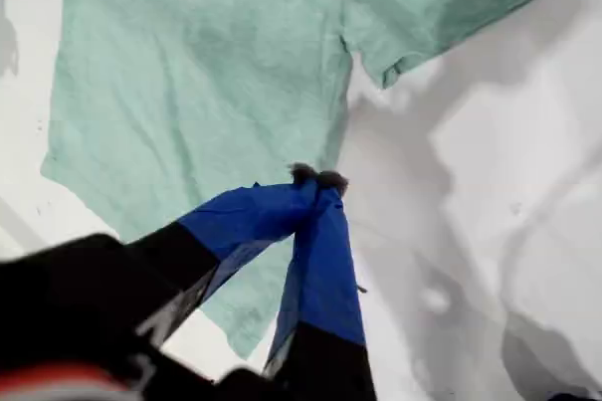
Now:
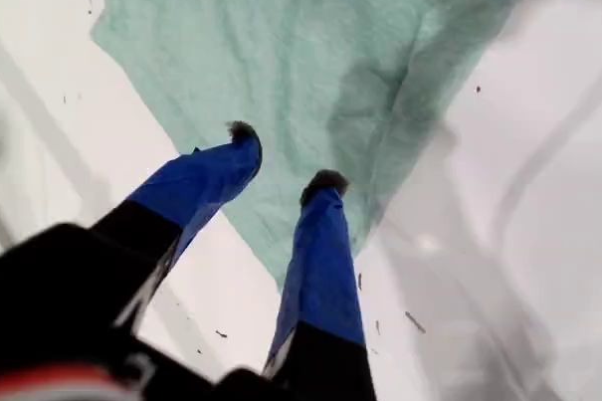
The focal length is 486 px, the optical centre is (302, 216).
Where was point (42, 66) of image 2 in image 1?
[14, 215]
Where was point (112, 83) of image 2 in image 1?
[66, 204]
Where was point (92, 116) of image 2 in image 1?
[57, 240]
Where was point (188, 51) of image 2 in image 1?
[110, 150]
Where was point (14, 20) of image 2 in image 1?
out of view
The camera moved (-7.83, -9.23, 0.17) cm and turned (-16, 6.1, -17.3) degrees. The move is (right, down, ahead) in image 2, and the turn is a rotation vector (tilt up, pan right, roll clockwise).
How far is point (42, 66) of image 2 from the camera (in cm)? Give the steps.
In image 1: (14, 215)
Lens distortion: small
Corrected for the turn = (14, 215) rotated by (16, -6.1, 17.3) degrees = (-47, -37)
Disparity in y = -37 - 66 = -103 px
Pixels from centre = -37 - 216 = -253 px
Depth = (focal length * move down - pixels from centre * move ahead) / disparity = (486 * (-9.23) - (-253) * 0.17) / (-103) = (-4485.78 - (-43.01)) / (-103) = -4442.77 / (-103) = 43.1 cm
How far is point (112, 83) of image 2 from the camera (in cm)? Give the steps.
In image 1: (66, 204)
Lens distortion: small
Corrected for the turn = (66, 204) rotated by (16, -6.1, 17.3) degrees = (17, -30)
Disparity in y = -30 - 83 = -113 px
Pixels from centre = -30 - 216 = -246 px
Depth = (focal length * move down - pixels from centre * move ahead) / disparity = (486 * (-9.23) - (-246) * 0.17) / (-113) = (-4485.78 - (-41.82)) / (-113) = -4443.96 / (-113) = 39.3 cm
